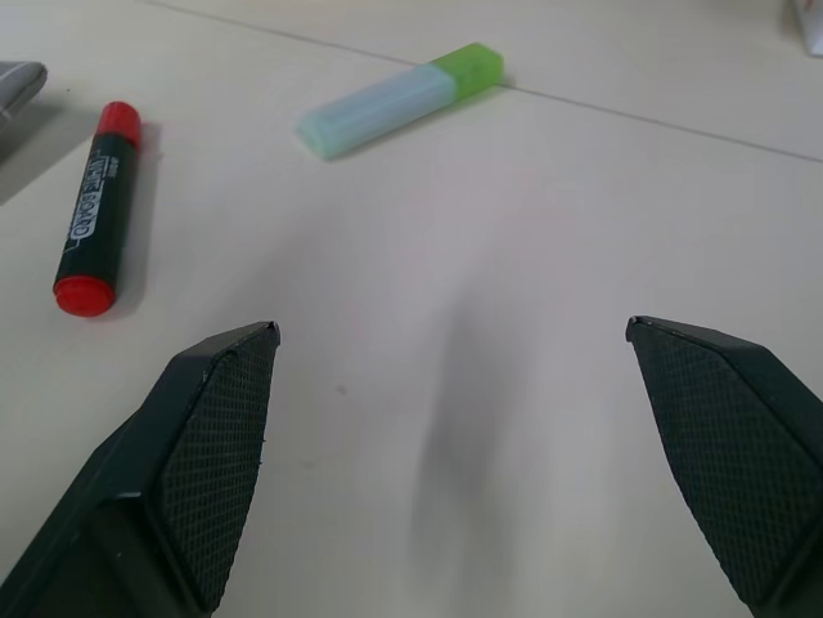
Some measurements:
The highlighter at pixel (347,122) sits 22.4 cm from the camera.
For the highlighter at pixel (347,122), the width is 2.2 cm.
The camera is separated from the red marker at pixel (90,263) by 16.8 cm.
